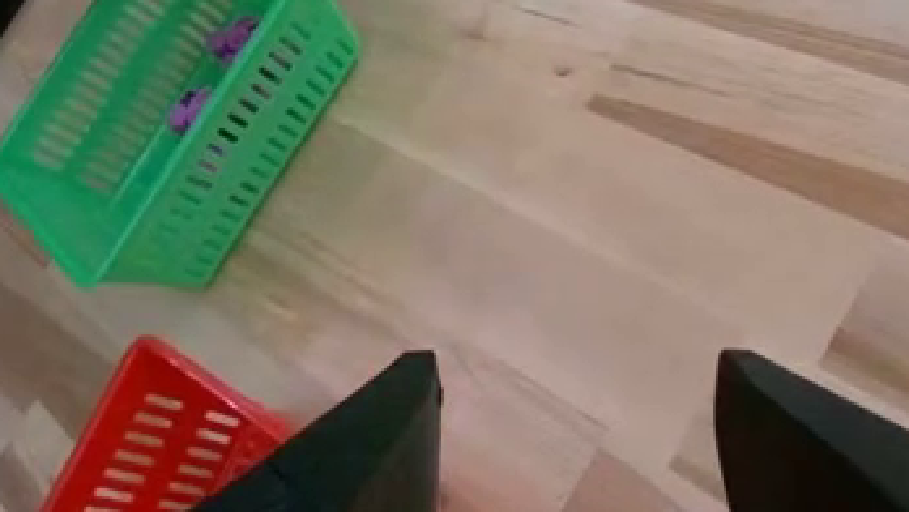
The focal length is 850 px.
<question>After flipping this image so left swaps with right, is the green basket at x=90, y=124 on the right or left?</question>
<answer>right</answer>
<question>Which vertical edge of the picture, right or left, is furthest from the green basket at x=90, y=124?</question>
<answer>right</answer>
